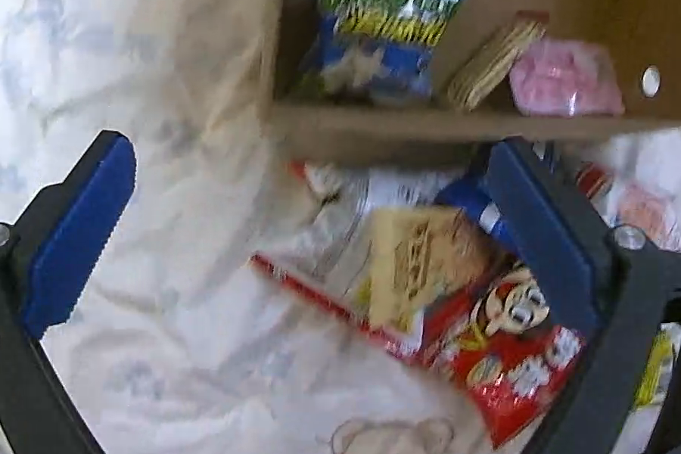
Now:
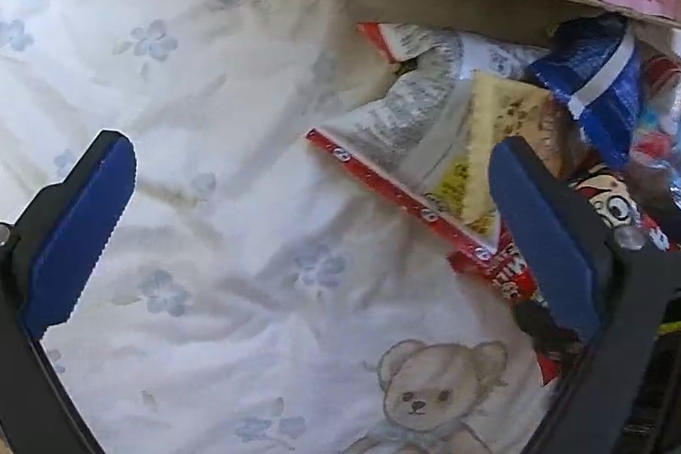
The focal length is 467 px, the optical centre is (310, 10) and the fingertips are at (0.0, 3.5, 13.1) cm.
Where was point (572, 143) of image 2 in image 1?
[491, 246]
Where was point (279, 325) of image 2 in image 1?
[241, 408]
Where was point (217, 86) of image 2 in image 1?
[177, 221]
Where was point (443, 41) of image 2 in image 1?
[351, 181]
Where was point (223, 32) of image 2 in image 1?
[180, 176]
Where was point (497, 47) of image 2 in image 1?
[408, 178]
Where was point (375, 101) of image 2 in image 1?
[304, 229]
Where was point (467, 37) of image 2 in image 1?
[377, 174]
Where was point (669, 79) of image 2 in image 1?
[602, 185]
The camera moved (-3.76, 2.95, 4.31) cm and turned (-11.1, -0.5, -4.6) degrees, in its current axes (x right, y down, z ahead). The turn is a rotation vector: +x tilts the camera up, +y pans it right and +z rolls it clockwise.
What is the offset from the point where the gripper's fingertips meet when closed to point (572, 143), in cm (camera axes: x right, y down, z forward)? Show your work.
In image 1: (491, 246)
Lens distortion: too large to triangulate
Estimated depth ≈ 19.9 cm
Right of the camera ≈ 13.0 cm
Down from the camera ≈ 6.6 cm
From the fingertips = (right, down, depth) − fingertips = (13.0, 6.6, 19.9) − (0.0, 3.5, 13.1) = (13.0, 3.1, 6.8) cm
Would closing now pinch that exact spot? no
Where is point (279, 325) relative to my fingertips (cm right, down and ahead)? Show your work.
In image 1: (241, 408)
Lens distortion: too large to triangulate
Estimated depth ≈ 17.7 cm
Right of the camera ≈ -1.4 cm
Down from the camera ≈ 14.4 cm
From the fingertips = (right, down, depth) − fingertips = (-1.4, 14.4, 17.7) − (0.0, 3.5, 13.1) = (-1.4, 10.9, 4.6) cm
Would closing now pinch that exact spot? no
